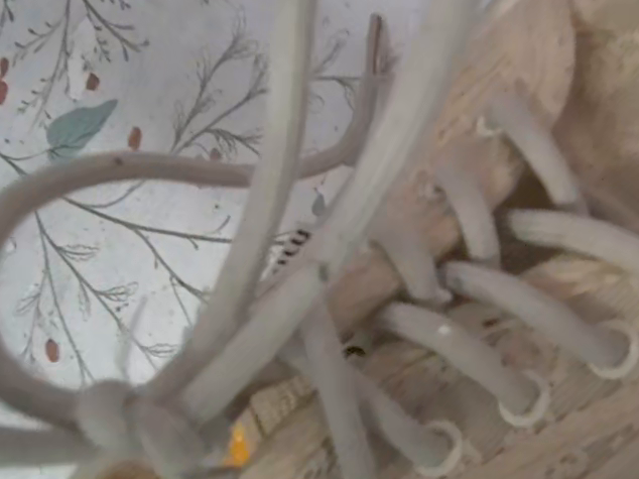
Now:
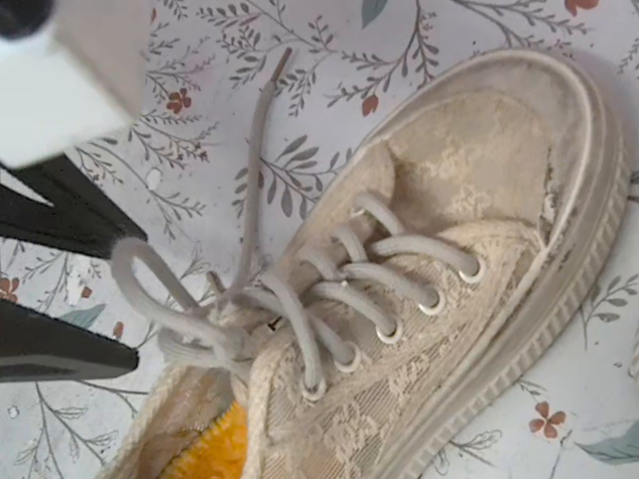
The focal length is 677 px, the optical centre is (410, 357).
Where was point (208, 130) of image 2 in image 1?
out of view
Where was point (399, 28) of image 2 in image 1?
out of view
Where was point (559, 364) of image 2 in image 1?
out of view
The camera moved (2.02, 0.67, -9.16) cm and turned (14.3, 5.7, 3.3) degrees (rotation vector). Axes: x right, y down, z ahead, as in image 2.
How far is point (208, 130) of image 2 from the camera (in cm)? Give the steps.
Match in image 1: out of view, so can't triangulate
Depth by eye: about 33.8 cm
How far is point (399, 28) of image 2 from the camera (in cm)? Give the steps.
Match in image 1: out of view, so can't triangulate
Depth by eye: about 32.2 cm
